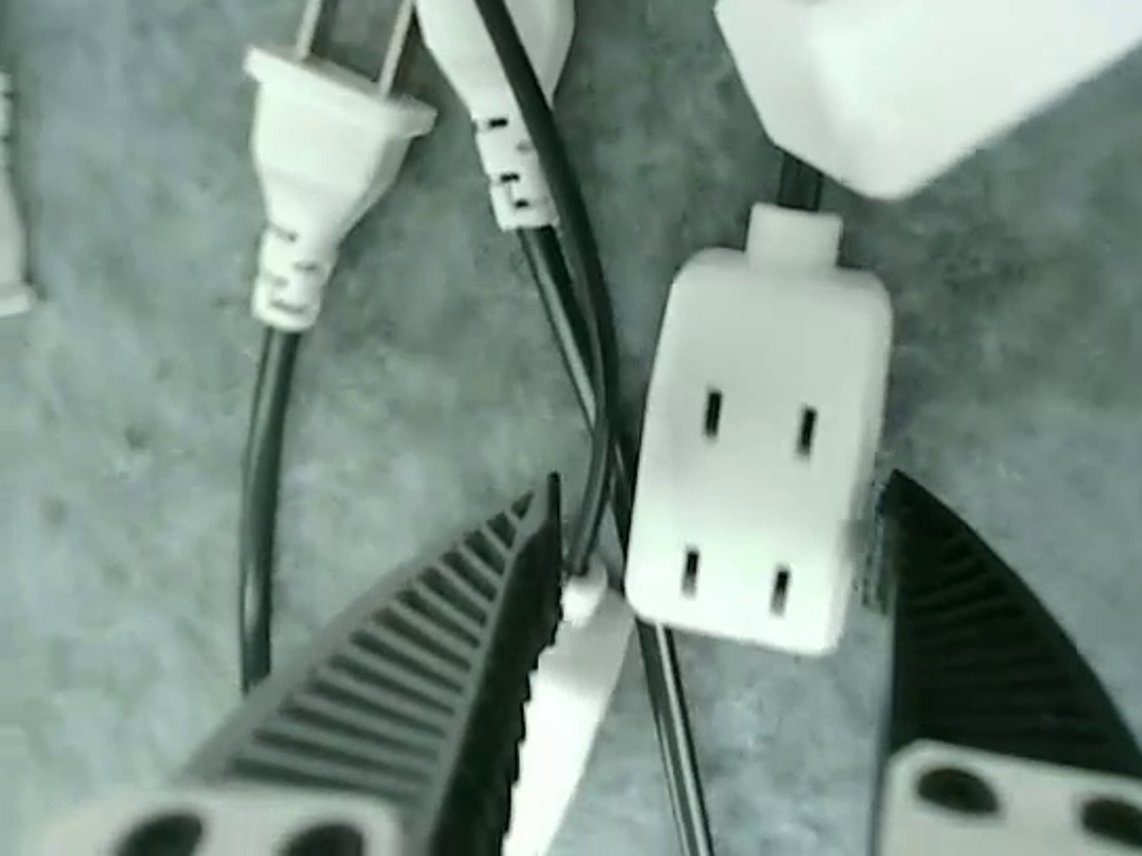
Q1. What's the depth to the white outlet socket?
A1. 11.9 centimeters.

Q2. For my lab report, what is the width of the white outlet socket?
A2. 3.0 centimeters.

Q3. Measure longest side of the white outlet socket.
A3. 5.8 centimeters.

